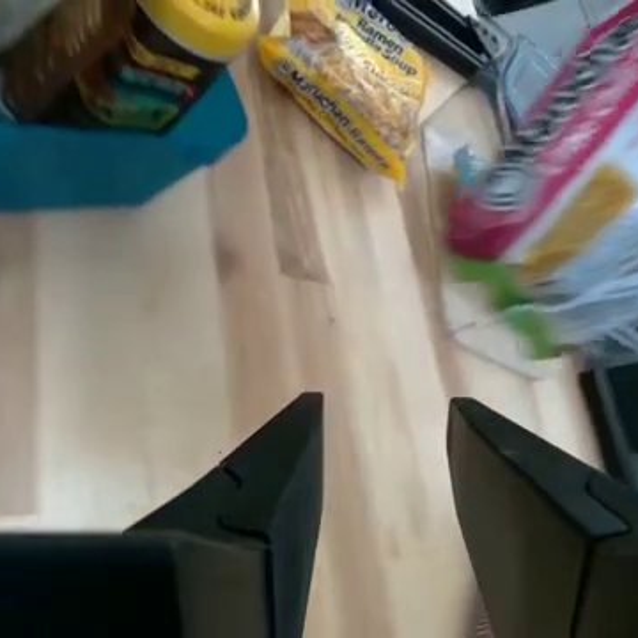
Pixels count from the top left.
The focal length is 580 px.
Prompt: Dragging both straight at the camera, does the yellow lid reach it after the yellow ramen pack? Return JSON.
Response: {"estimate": "no"}

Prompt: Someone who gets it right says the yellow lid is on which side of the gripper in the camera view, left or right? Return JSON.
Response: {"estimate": "left"}

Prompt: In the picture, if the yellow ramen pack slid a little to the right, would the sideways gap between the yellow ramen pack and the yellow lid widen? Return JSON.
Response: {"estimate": "yes"}

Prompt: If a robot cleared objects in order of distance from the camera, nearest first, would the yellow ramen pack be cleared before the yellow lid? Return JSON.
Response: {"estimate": "no"}

